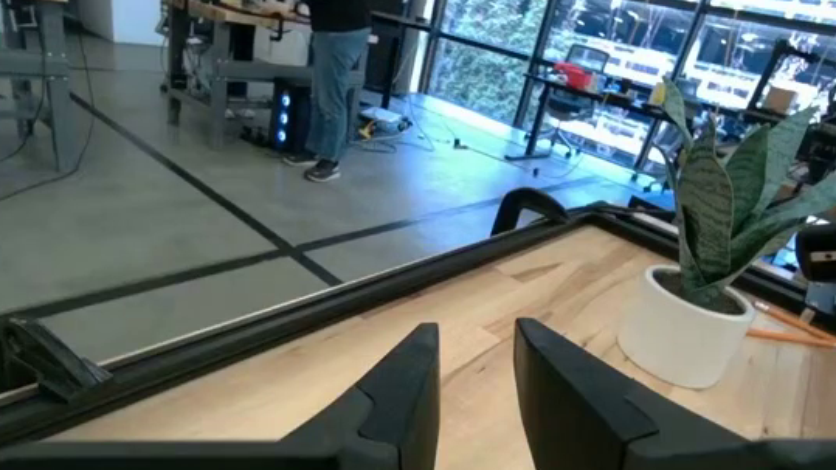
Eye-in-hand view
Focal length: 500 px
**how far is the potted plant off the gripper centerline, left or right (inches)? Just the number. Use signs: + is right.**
+8.2

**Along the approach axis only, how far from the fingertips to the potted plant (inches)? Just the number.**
11.0

